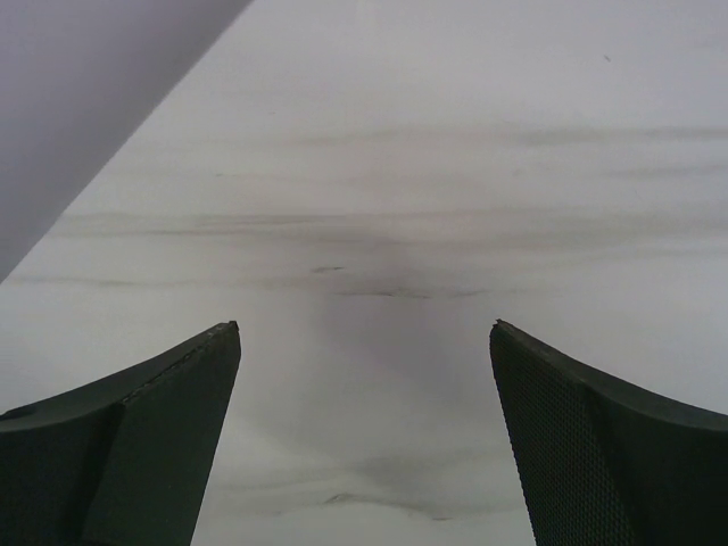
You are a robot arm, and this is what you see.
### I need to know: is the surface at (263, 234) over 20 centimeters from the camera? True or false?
true

